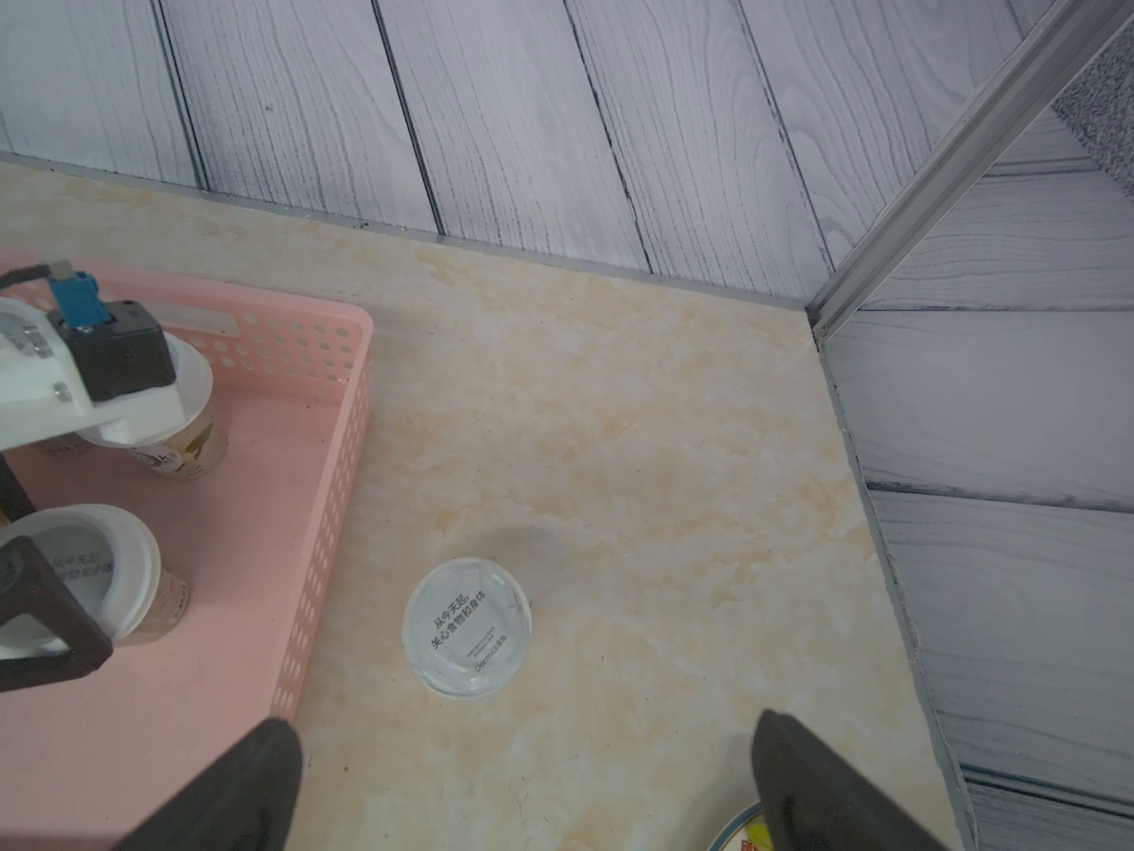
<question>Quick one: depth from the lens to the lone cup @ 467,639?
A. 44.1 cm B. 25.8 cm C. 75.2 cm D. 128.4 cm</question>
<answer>B</answer>
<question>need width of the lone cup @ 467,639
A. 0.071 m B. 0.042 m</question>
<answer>A</answer>
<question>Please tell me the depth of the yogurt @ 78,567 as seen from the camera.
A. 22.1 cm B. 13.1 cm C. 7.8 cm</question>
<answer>A</answer>
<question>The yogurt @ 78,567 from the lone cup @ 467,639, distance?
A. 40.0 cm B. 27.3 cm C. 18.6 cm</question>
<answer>C</answer>
